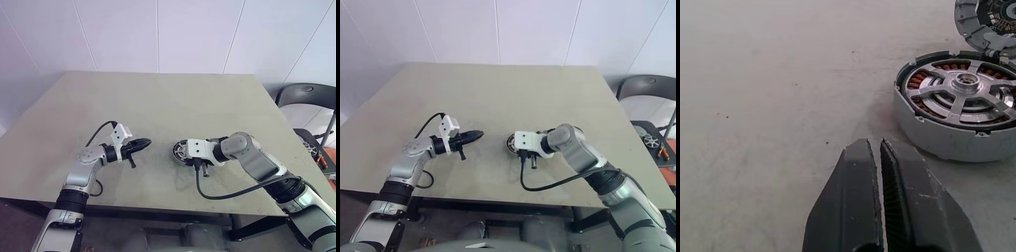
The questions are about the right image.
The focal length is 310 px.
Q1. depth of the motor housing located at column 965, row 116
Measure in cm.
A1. 19

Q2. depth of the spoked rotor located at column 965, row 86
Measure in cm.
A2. 20

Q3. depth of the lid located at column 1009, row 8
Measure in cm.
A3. 22

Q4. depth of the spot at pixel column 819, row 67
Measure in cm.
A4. 29

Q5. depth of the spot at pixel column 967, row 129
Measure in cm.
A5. 18

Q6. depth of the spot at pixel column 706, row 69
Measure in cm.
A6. 30

